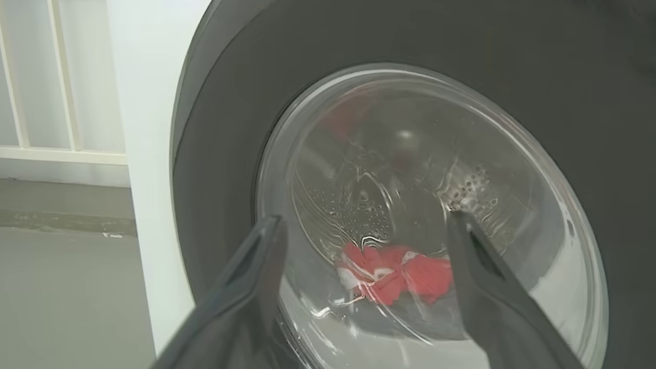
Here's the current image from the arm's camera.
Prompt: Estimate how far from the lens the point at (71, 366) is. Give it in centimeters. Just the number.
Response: 84.7

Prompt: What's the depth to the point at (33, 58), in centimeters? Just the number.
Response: 137.2

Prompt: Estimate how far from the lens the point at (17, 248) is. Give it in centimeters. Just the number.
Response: 129.7

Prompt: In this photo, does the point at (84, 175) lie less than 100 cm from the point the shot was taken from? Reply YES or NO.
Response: NO

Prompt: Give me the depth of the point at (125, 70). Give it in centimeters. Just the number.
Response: 40.4

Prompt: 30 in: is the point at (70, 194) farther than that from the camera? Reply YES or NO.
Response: YES

